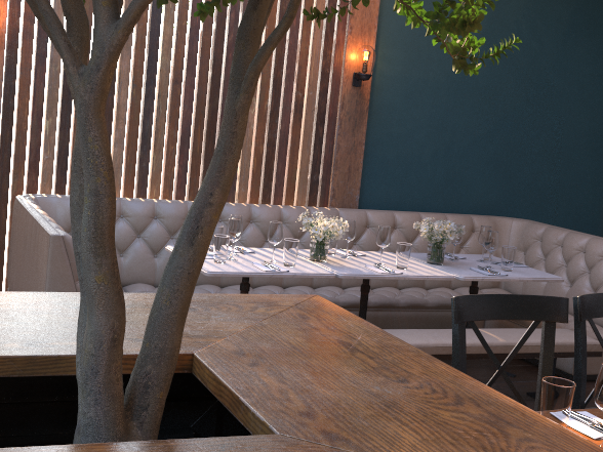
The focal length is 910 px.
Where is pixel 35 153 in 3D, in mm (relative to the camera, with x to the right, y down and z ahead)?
(-1806, -493, 6045)

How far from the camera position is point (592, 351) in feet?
18.1

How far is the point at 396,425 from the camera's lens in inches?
71.5

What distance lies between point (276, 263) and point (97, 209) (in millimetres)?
3712

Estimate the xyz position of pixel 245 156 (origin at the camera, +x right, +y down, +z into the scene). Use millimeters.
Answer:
(-414, -516, 6682)

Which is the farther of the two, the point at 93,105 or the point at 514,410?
the point at 514,410

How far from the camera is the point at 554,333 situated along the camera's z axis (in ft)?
10.8

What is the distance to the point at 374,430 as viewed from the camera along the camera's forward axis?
5.82ft

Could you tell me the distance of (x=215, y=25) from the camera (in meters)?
6.43

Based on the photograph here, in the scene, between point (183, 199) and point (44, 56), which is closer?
point (44, 56)

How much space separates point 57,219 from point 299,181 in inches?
74.3

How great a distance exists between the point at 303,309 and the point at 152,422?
1.00 meters

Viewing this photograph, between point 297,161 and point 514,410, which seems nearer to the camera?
point 514,410

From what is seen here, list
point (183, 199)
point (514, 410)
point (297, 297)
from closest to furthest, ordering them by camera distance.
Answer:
point (514, 410)
point (297, 297)
point (183, 199)

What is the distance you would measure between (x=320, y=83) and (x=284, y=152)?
0.59 m

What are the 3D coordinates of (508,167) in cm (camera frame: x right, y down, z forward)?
(172, -49, 772)

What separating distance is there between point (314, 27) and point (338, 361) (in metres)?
4.86

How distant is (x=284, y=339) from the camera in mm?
2374

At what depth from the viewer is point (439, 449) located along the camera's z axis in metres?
1.71

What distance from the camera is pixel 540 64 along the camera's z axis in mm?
7685

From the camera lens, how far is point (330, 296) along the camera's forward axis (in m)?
6.42

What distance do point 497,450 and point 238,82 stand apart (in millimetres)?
868

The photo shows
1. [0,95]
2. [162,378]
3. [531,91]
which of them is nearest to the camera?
[162,378]
